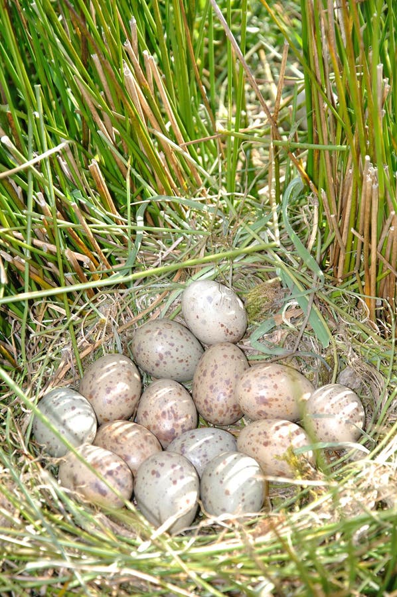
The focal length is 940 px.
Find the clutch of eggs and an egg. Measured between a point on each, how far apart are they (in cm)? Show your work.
Clutch of eggs: at (173, 415), depth ≈ 47.8 cm
Egg: at (219, 383), depth ≈ 48.0 cm
Difference across the image ≈ 2.8 cm
Depth difference = 48.0 - 47.8 = 0.2 cm
Distance = √(difference across the image² + depth difference²) = √(2.8² + 0.2²) = 2.8 cm
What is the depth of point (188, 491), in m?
0.43
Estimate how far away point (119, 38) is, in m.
0.48
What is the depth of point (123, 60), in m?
0.48
